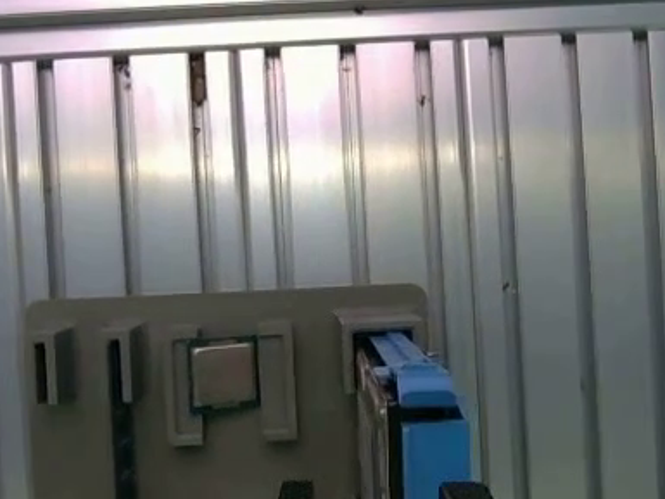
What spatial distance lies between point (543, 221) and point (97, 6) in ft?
0.864

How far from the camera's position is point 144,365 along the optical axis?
0.350m

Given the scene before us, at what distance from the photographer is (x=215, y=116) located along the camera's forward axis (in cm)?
36.3

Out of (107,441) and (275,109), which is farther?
(275,109)

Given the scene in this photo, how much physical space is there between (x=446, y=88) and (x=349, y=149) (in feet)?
0.201

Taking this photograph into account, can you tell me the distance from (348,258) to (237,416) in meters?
0.100

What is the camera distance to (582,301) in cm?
37.1

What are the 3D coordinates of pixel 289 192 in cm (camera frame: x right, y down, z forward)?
(-2.3, -3.0, 36.5)

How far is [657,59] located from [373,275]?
194mm

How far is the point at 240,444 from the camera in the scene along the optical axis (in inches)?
13.90

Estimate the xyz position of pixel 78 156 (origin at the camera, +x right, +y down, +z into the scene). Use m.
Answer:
(-0.134, -0.049, 0.361)

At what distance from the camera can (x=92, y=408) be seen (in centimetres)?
35.1

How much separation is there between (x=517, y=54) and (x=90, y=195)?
9.45 inches

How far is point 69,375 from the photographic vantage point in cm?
34.6

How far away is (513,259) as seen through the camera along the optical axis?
1.215 feet

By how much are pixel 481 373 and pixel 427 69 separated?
0.548ft

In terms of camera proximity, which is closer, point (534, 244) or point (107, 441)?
point (107, 441)

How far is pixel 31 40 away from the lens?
359 millimetres

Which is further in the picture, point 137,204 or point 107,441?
point 137,204

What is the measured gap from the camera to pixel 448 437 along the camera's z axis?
205 millimetres

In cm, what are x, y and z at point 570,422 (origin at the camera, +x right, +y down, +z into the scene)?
(12.9, 9.3, 36.8)
